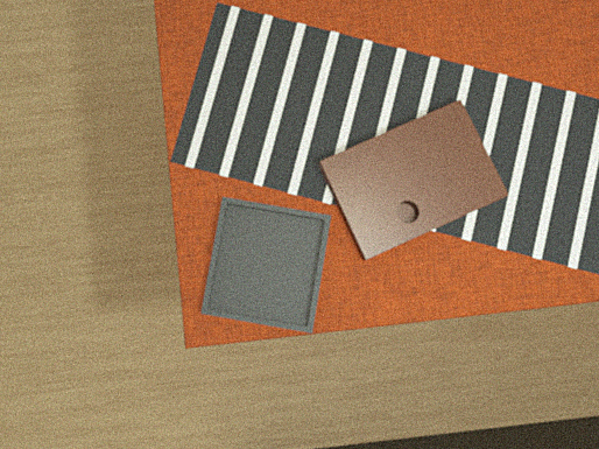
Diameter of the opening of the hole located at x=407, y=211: 30 millimeters
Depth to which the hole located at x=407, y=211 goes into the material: 25 millimeters
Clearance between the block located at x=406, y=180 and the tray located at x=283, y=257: 14 millimeters
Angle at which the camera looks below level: 83°
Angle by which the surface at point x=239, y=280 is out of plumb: 90°
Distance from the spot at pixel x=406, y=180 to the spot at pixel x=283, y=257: 188 millimeters
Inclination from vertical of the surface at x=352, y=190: 90°
